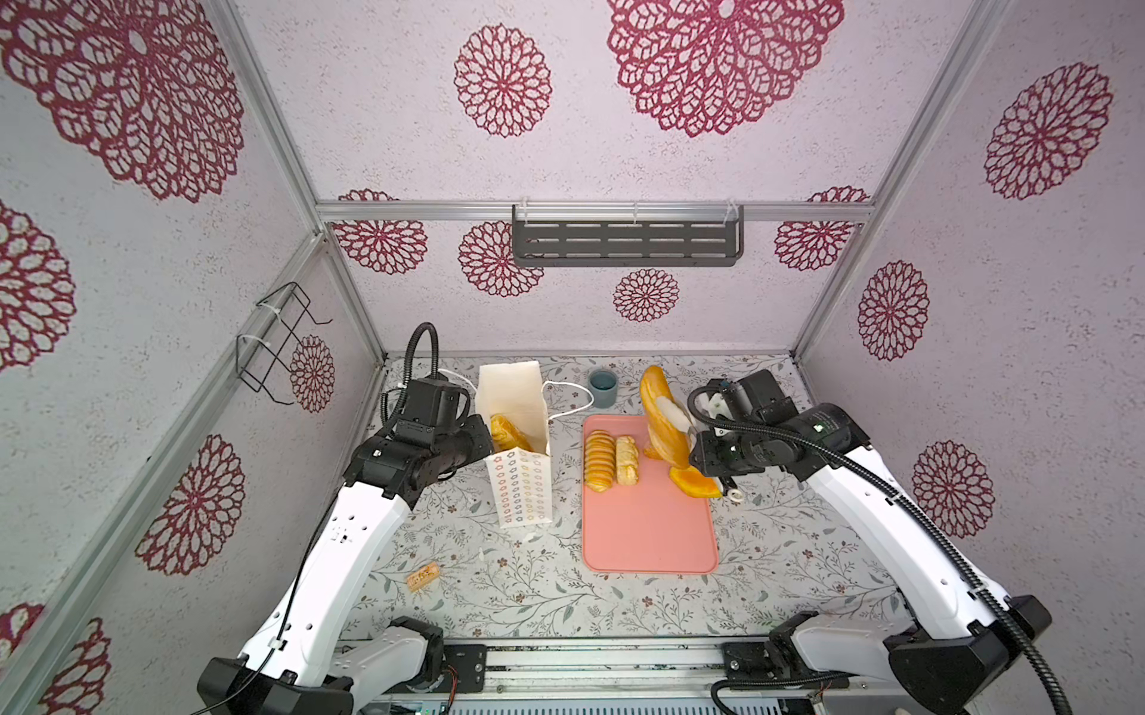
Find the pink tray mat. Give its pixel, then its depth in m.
(647, 525), 0.897 m
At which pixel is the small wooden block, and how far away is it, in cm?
(430, 572), 84.6 cm
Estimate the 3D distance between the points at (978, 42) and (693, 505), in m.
0.923
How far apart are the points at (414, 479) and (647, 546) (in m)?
0.543
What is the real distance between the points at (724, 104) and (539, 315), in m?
0.613
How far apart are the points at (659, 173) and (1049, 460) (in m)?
0.793
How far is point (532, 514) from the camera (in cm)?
90.7
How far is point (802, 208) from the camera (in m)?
0.961
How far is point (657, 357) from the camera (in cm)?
124.8
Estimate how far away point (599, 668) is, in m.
0.768
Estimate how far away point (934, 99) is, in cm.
78.7
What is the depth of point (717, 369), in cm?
121.4
